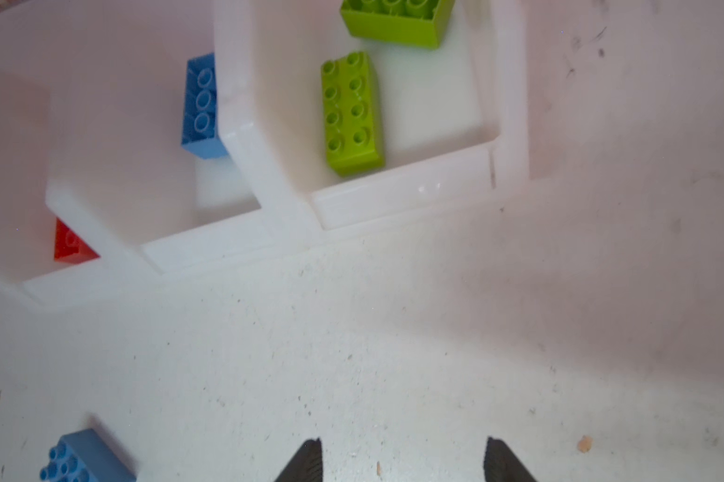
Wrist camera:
Splitting the photo into two halves along a vertical line through the gripper, is the red lego seen at x=72, y=251 found in the right or left part?
=> left
If detections are sorted by top-left-origin y in ascending order, which comes first, the blue lego seen at x=87, y=475 or the studs-up green lego seen at x=352, y=115?
=> the studs-up green lego
Suppose the picture is mirrored top-to-bottom. Is the studs-up green lego seen at x=352, y=115 then to the right or left of the red lego seen at x=72, y=251?
=> right
Which of the two gets the smaller horizontal pixel coordinate, the blue lego seen at x=87, y=475 or the studs-up green lego seen at x=352, y=115?
=> the blue lego
Which direction, right or left, would a camera pan that heads toward the blue lego seen at x=87, y=475?
=> left
In image coordinates where y increases downward, which object has the smaller y value: the blue lego seen at x=87, y=475 or the red lego seen at x=72, y=251?
=> the red lego
